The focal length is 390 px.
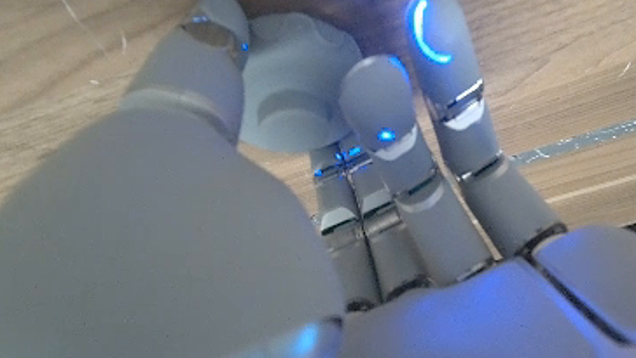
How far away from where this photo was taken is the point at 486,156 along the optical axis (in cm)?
11.1

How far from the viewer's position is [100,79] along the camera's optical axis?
0.524 ft

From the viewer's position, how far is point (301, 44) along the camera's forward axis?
0.434 ft

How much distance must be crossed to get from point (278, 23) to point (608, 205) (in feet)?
1.181

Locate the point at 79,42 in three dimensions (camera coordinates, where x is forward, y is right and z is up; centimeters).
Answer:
(14.7, -7.4, 4.0)

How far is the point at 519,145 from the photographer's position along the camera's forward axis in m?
0.224

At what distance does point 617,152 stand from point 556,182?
4.6 cm

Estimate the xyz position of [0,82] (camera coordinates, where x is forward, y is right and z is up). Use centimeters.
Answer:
(15.9, -10.3, 2.9)

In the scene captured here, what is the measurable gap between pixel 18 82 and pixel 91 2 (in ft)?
0.149

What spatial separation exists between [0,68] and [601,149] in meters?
0.309

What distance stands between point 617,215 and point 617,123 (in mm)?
212

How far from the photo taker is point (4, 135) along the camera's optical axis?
181 mm

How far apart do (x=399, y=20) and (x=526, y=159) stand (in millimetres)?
152

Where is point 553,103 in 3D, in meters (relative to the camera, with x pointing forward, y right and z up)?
(0.192, 0.127, 0.038)

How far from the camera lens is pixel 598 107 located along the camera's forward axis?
0.652 feet

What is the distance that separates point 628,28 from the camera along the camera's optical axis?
0.152 m

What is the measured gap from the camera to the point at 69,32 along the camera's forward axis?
0.469 feet

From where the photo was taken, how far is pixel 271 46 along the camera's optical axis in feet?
0.436
